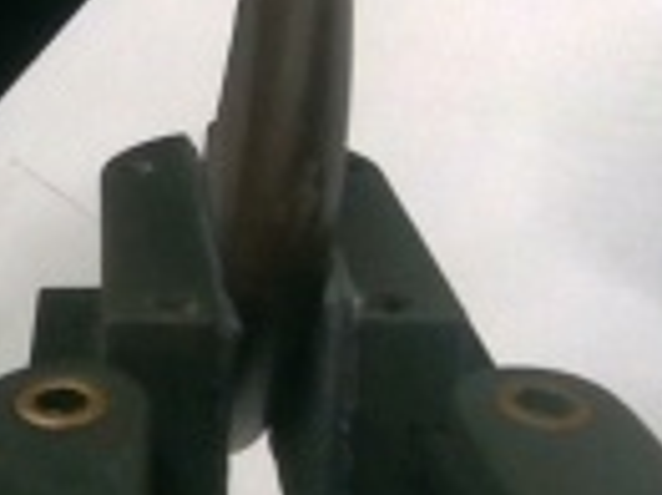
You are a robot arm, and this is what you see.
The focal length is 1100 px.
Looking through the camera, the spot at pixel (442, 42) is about 404mm away.
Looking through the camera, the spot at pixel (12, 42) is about 1229mm away.
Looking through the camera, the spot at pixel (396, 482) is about 81mm away.
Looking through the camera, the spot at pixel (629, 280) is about 314mm away.
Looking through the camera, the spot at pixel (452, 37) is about 403mm away.
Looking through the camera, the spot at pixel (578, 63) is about 366mm away.
